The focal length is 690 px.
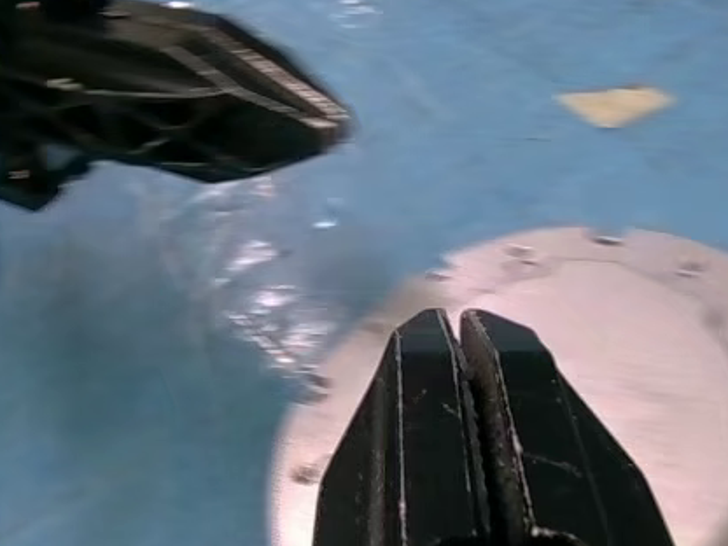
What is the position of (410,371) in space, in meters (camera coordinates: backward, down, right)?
(-0.076, 0.011, 0.005)

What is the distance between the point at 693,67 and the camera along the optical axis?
0.719 feet

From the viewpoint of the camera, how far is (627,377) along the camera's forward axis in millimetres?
125

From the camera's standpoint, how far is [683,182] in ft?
0.61

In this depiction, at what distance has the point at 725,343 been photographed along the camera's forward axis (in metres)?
0.13

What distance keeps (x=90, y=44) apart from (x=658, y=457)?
126mm

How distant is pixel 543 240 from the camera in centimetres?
16.3

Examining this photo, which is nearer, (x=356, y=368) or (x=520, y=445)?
(x=520, y=445)

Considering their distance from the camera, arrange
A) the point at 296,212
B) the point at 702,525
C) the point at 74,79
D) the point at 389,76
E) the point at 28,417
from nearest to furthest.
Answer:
the point at 702,525 < the point at 74,79 < the point at 28,417 < the point at 296,212 < the point at 389,76

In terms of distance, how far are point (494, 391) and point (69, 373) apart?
0.17m

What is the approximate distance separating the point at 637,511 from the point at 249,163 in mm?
94

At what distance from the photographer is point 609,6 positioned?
10.24 inches

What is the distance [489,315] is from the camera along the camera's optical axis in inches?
3.60

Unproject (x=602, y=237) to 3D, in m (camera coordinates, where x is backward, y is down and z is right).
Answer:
(-0.160, -0.008, 0.056)

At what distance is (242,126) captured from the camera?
0.12 m

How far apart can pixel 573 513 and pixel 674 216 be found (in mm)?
139

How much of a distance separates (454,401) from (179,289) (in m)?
0.16

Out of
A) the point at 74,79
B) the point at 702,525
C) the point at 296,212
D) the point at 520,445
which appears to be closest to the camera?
the point at 520,445

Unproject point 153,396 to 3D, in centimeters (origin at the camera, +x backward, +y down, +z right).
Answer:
(-18.7, 3.4, -5.7)

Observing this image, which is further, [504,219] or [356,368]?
[504,219]

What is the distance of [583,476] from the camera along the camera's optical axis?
6.4cm

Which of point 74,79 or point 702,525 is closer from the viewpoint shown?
point 702,525

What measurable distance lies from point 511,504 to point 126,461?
0.14 metres
